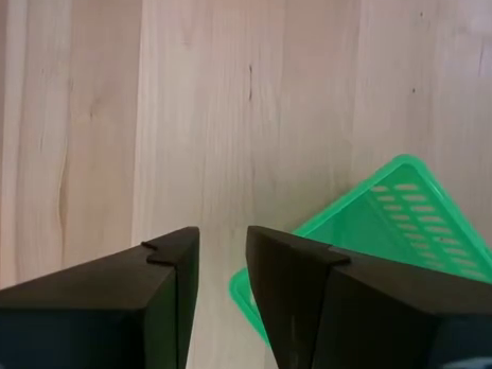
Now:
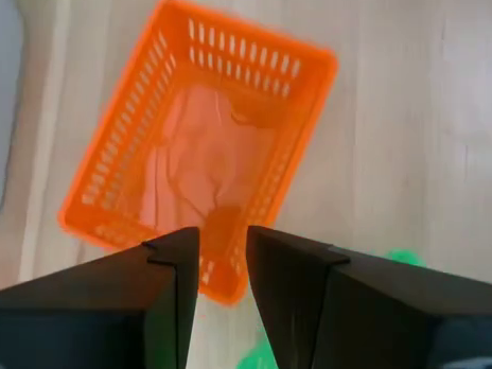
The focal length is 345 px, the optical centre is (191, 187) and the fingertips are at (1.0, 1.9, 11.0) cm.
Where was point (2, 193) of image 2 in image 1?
out of view
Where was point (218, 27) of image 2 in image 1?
out of view
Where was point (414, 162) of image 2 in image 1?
[422, 68]
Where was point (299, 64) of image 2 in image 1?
out of view
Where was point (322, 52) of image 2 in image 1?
out of view
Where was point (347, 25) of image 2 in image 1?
out of view
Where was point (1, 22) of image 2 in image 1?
out of view
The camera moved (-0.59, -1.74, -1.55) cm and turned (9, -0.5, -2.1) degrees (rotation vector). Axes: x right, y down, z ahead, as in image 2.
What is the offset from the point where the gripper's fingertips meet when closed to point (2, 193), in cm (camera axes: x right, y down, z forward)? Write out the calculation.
Match in image 1: out of view, so can't triangulate
Estimated depth ~ 25.6 cm
Right of the camera ~ -14.2 cm
Down from the camera ~ 0.5 cm
Offset = (right, down, depth) - fingertips = (-14.2, 0.5, 25.6) - (1.0, 1.9, 11.0) = (-15.2, -1.4, 14.6) cm
If I closed now, would that point be between the fingertips? no
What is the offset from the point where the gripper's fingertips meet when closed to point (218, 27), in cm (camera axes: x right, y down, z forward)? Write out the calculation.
Match in image 1: out of view, so can't triangulate
Estimated depth ~ 20.8 cm
Right of the camera = (x - centre x) * depth / focal length = (218 - 191) * 20.8 / 345 = 1.6 cm
Down from the camera = (y - centre y) * depth / focal length = (27 - 187) * 20.8 / 345 = -9.6 cm
Offset = (right, down, depth) - fingertips = (1.6, -9.6, 20.8) - (1.0, 1.9, 11.0) = (0.6, -11.5, 9.8) cm
If I closed now, would that point be between the fingertips? no
